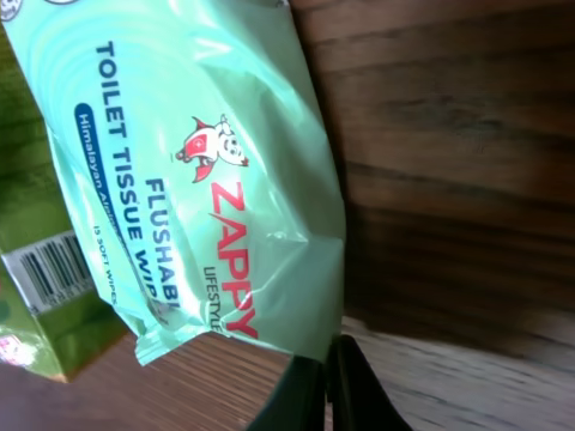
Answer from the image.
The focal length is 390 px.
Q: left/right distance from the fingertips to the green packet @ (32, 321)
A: The side offset from the fingertips to the green packet @ (32, 321) works out to 83 millimeters to the left.
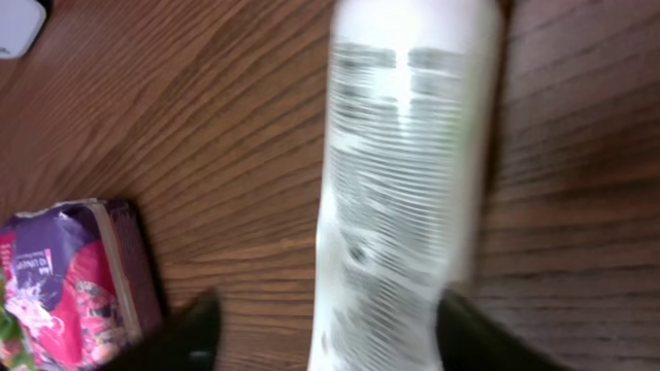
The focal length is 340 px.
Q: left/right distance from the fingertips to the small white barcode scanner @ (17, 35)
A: The side offset from the fingertips to the small white barcode scanner @ (17, 35) works out to 251 millimeters to the left.
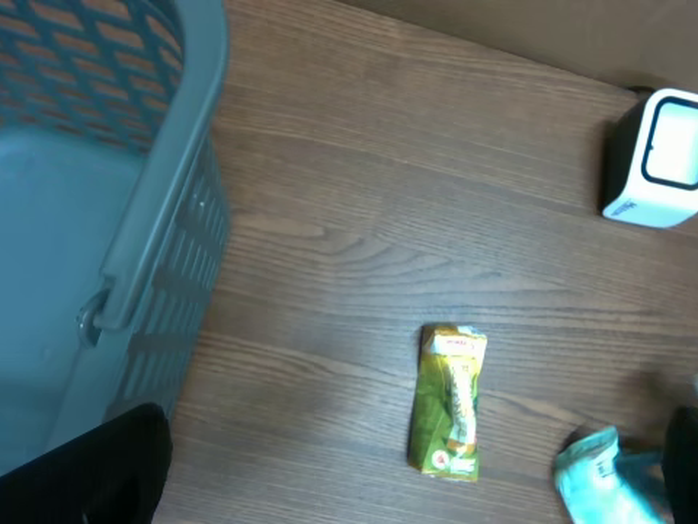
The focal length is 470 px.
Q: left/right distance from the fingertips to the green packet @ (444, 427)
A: The side offset from the fingertips to the green packet @ (444, 427) works out to 30 millimeters to the right.
